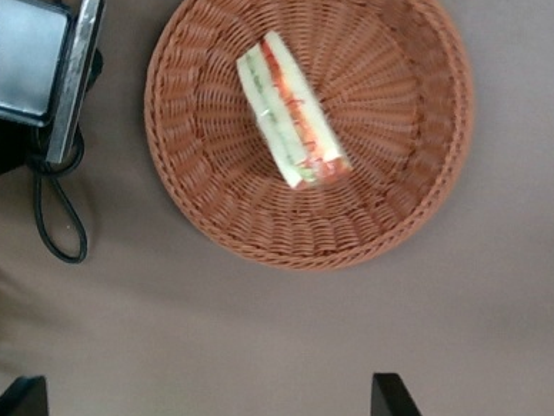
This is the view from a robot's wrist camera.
Operator: Distance between the spot at pixel (x=187, y=162) and the spot at pixel (x=24, y=65) please
Answer in inches. Digits only.
Robot: 6.7
Operator: Distance between the spot at pixel (x=381, y=159) and the spot at pixel (x=279, y=248) please
Answer in inches. Digits only.
Robot: 5.2
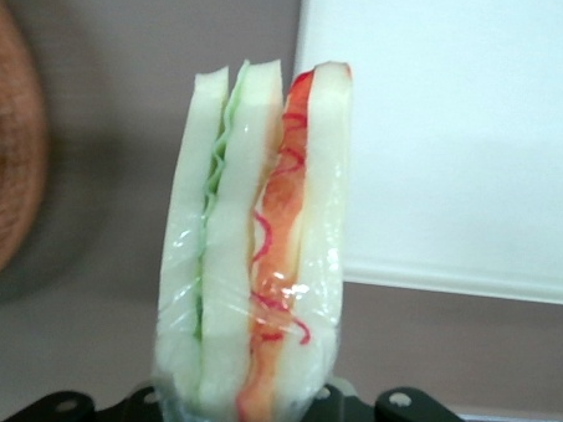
Operator: Distance between the spot at pixel (x=252, y=49) and the spot at pixel (x=107, y=289) please
Answer in inches. Digits only.
Robot: 8.9
Operator: Distance between the spot at pixel (x=394, y=190) and the spot at pixel (x=341, y=112) please
Answer in inches. Digits only.
Robot: 9.5
